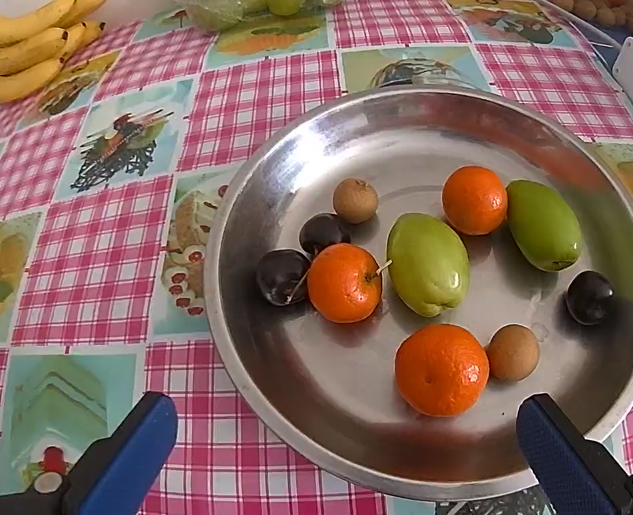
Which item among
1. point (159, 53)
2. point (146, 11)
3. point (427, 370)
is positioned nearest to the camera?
point (427, 370)

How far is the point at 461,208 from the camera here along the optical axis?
200 millimetres

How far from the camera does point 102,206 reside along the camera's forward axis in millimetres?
275

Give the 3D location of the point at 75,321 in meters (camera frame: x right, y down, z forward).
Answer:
(-0.155, 0.039, 0.228)

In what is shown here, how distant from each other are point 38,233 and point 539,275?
355mm

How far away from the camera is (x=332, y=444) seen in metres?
0.150

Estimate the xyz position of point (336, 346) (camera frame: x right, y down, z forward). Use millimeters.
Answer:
(9, 44, 198)

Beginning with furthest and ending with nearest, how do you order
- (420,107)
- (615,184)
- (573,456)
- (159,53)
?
(159,53), (420,107), (615,184), (573,456)

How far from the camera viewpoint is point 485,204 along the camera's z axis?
193mm

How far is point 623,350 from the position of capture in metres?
0.153

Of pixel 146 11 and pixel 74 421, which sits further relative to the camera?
pixel 146 11

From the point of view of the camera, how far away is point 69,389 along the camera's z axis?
0.204 meters

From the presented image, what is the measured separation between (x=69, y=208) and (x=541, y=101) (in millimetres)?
380

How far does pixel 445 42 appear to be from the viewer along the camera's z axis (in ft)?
1.046

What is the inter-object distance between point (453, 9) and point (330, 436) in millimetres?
411

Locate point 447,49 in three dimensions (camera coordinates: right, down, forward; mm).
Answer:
(111, -183, 313)

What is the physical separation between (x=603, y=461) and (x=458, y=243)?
5.08 inches

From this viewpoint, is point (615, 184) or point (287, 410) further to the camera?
point (615, 184)

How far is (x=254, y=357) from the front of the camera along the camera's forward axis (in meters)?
0.179

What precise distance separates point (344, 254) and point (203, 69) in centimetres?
26.0

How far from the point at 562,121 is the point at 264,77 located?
0.242 metres

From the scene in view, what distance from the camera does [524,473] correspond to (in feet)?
0.415

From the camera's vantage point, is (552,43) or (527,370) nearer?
(527,370)
